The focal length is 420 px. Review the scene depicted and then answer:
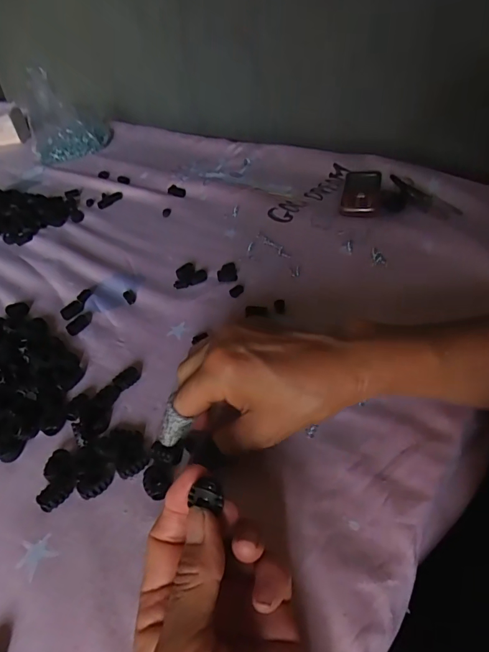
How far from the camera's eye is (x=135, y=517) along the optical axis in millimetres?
267

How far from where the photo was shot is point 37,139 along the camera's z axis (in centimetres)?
83.3

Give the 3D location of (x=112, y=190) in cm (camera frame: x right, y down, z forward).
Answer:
(-21.0, -21.7, 66.9)

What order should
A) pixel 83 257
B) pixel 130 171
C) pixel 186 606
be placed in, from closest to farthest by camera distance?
1. pixel 186 606
2. pixel 83 257
3. pixel 130 171

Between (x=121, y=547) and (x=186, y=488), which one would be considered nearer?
(x=186, y=488)

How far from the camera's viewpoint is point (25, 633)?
221 millimetres

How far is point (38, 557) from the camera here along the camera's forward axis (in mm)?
251

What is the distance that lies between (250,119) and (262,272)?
778 mm

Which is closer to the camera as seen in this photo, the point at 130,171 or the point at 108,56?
the point at 130,171

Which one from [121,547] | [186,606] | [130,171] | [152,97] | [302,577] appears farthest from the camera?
[152,97]

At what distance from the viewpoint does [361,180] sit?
617mm

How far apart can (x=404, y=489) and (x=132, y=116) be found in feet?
4.657

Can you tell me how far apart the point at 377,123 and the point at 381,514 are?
0.943 metres

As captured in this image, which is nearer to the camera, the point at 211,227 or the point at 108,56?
the point at 211,227

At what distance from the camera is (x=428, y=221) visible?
0.509 metres

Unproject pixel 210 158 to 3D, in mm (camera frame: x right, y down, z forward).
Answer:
(-61, -299, 749)

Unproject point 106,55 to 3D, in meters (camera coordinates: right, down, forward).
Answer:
(-0.392, -0.768, 1.198)

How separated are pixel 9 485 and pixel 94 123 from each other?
78.0 centimetres

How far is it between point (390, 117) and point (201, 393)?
89.8 cm

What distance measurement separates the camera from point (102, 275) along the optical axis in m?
0.482

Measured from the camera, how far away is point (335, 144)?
1091 mm

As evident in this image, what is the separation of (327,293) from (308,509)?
0.236m

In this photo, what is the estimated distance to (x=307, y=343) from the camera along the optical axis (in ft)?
0.854
